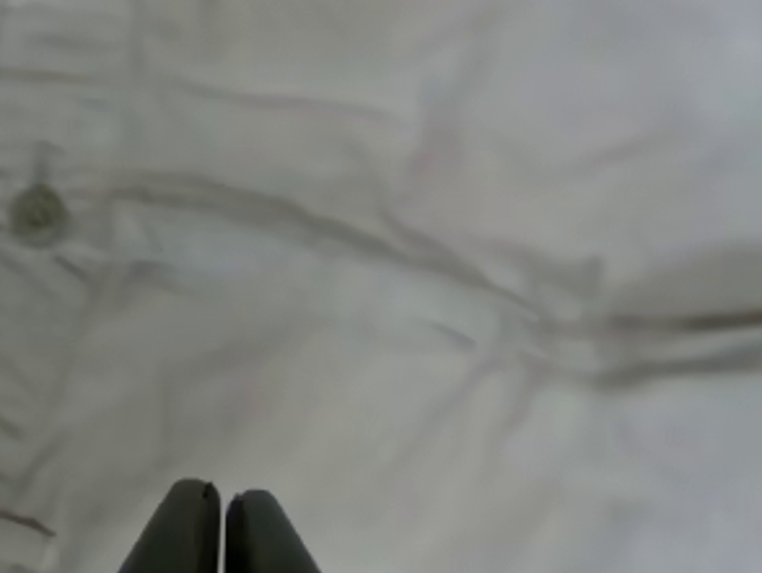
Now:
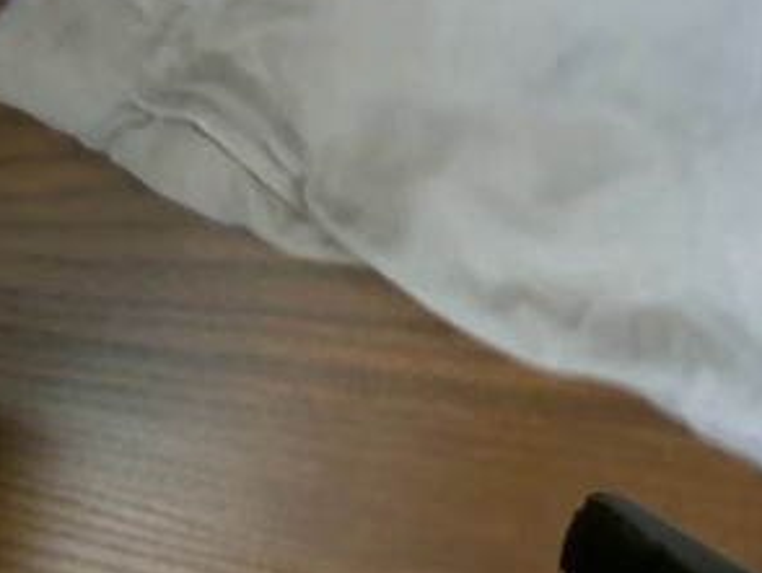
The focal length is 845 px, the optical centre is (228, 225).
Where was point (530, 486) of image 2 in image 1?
out of view
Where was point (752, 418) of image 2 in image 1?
out of view
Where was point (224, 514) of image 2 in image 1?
out of view
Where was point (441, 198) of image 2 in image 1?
out of view
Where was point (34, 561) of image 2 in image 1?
out of view
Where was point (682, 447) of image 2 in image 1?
out of view
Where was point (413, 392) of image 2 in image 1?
out of view
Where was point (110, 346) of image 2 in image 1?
out of view
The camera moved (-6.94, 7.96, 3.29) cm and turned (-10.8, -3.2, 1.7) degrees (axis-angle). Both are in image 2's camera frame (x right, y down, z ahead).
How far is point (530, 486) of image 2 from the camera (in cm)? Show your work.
In image 1: out of view, so can't triangulate
Estimated depth ≈ 30.5 cm
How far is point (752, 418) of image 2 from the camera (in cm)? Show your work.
In image 1: out of view, so can't triangulate
Estimated depth ≈ 29.5 cm
